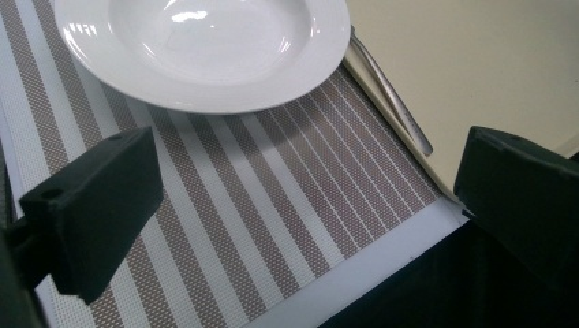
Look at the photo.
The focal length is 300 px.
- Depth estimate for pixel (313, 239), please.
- 7.6in.
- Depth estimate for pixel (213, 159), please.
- 8.1in.
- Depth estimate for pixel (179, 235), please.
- 7.1in.
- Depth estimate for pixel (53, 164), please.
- 7.3in.
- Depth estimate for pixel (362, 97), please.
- 10.0in.
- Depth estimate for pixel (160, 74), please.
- 7.8in.
